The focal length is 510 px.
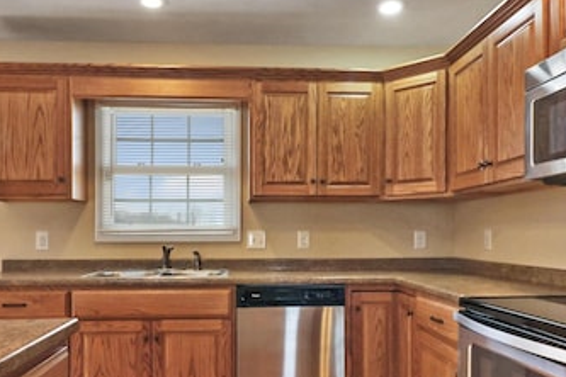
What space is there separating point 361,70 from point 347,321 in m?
1.51

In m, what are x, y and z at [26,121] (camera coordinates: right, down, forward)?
(-1.51, -0.39, 2.97)

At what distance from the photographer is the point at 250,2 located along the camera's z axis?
291 cm

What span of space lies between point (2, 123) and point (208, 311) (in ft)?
5.37

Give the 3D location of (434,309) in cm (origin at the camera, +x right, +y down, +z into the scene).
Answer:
(70, 57, 232)

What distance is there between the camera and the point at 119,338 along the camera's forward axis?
8.73ft

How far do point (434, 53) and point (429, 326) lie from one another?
2.02 meters

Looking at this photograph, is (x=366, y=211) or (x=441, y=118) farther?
(x=366, y=211)

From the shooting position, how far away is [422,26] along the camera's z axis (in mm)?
3270

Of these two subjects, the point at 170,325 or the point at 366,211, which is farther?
the point at 366,211

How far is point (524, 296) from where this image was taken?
1.94 meters

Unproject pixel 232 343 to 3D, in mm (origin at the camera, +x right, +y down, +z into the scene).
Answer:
(-284, 866, 2721)

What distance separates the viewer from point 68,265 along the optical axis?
324 cm

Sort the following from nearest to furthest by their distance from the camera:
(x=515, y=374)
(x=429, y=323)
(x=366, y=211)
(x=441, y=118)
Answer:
(x=515, y=374) → (x=429, y=323) → (x=441, y=118) → (x=366, y=211)

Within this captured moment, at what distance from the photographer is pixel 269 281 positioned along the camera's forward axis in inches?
108

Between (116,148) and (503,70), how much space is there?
2329mm

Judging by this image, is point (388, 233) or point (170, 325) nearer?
point (170, 325)

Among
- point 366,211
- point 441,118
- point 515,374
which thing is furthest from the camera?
point 366,211

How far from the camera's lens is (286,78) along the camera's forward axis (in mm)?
3145

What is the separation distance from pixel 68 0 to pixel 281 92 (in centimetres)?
128

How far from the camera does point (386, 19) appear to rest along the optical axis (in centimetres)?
316

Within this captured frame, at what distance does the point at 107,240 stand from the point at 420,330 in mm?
2036

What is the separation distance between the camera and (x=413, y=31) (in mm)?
3345
